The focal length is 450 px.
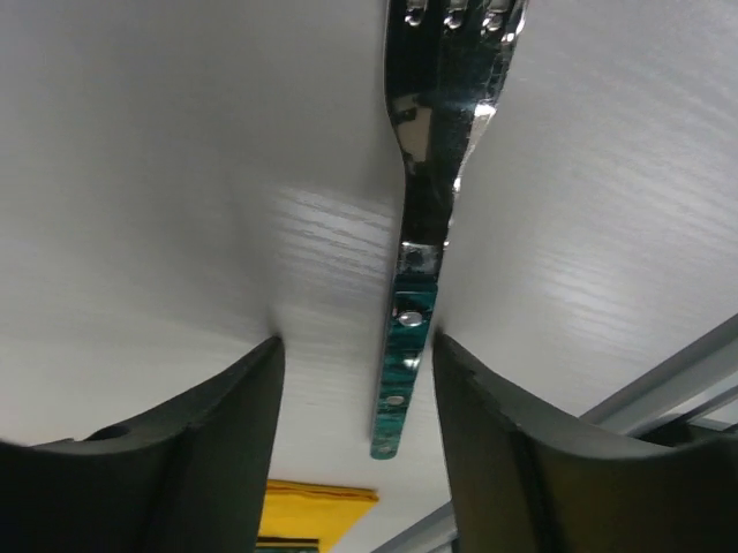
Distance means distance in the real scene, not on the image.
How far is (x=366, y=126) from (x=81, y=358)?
0.410 feet

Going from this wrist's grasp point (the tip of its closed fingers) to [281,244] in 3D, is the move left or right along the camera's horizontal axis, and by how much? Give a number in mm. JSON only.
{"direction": "left", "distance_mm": 19}

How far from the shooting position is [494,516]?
0.081 metres

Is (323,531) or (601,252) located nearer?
(601,252)

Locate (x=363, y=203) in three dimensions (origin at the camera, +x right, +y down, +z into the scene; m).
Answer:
(-0.001, -0.019, 0.109)

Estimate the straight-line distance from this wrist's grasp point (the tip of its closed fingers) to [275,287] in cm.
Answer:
3.6

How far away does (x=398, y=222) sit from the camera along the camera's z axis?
0.372ft

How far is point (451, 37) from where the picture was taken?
0.260 ft

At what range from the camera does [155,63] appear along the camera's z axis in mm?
84

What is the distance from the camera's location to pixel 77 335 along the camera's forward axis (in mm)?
141

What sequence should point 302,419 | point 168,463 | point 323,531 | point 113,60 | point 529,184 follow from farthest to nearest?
1. point 323,531
2. point 302,419
3. point 529,184
4. point 113,60
5. point 168,463

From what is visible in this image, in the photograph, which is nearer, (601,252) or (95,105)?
(95,105)

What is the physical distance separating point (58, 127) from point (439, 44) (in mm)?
78

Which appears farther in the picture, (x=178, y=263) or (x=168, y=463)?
(x=178, y=263)

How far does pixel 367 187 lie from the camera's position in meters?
0.106

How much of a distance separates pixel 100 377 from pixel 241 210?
0.313 feet

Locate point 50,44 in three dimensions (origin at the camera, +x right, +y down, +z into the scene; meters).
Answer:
(-0.058, -0.043, 0.081)

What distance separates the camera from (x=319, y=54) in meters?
0.084

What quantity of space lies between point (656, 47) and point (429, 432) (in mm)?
161

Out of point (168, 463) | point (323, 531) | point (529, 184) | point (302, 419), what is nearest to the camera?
point (168, 463)

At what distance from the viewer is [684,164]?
0.342 ft

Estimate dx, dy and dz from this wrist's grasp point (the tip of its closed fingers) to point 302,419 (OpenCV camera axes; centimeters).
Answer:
(-2.3, 3.7, 3.6)

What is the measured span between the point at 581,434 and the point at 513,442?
1.1 centimetres

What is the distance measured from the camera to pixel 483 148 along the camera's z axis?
0.326 ft

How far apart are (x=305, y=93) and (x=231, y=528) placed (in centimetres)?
8.8

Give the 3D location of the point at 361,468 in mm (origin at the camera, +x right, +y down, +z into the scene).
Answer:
(-4, 93, 223)

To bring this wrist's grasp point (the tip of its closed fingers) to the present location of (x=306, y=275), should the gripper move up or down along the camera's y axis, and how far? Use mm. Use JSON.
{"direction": "up", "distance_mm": 21}
